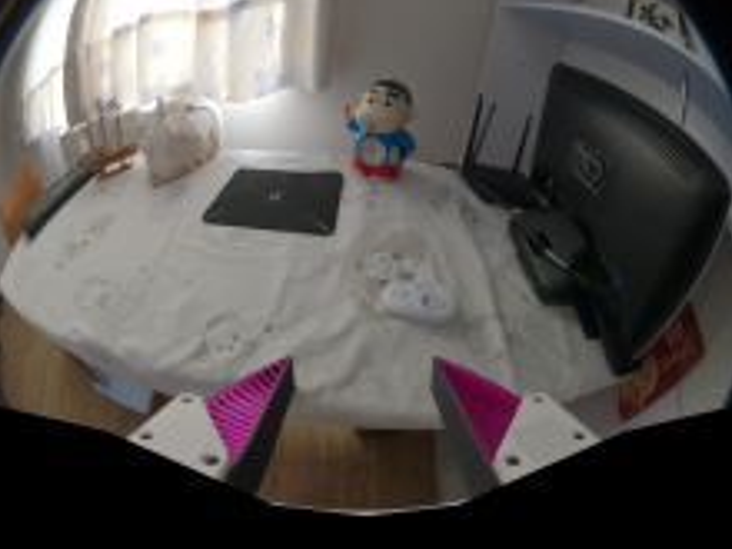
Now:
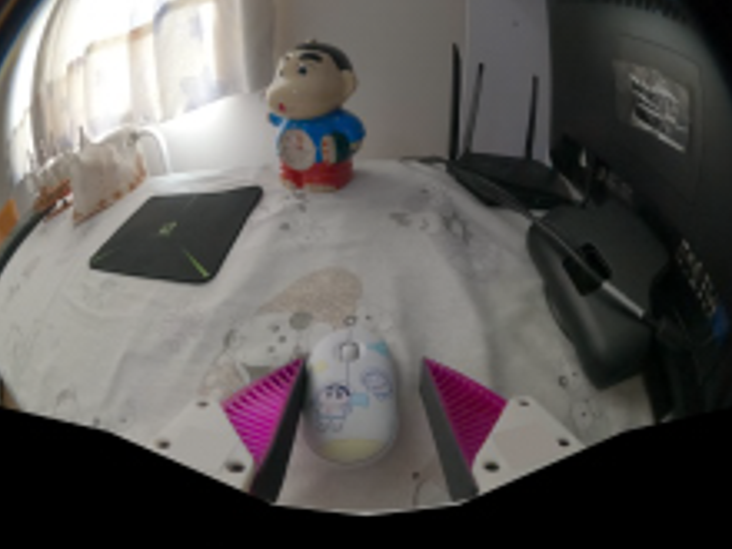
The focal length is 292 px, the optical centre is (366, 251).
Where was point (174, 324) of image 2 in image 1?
[319, 258]
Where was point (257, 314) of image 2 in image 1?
[372, 252]
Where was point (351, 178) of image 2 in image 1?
[400, 173]
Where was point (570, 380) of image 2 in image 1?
[529, 298]
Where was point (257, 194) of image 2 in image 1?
[339, 178]
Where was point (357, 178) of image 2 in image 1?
[403, 173]
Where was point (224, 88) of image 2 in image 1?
[285, 80]
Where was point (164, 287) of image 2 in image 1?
[299, 236]
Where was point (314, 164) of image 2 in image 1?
[383, 163]
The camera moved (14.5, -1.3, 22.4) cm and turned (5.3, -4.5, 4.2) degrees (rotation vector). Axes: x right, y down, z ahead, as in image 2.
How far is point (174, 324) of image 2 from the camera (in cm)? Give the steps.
Same point in image 1: (319, 258)
Lens distortion: too large to triangulate
Depth by eye: about 22.4 cm
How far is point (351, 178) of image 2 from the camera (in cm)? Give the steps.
Same point in image 1: (400, 173)
Lens distortion: small
With the camera's turn undone = (400, 173) rotated by (-5.3, 4.5, -4.2) degrees = (418, 198)
Parallax in x = 418 - 351 = 67 px
Pixels from centre = 418 - 366 = 52 px
Depth = (focal length * move right - pixels from centre * move ahead) / parallax = (292 * 14.5 - 52 * 22.4) / 67 = (4234 - 1164.8) / 67 = 3069.2 / 67 = 45.8 cm
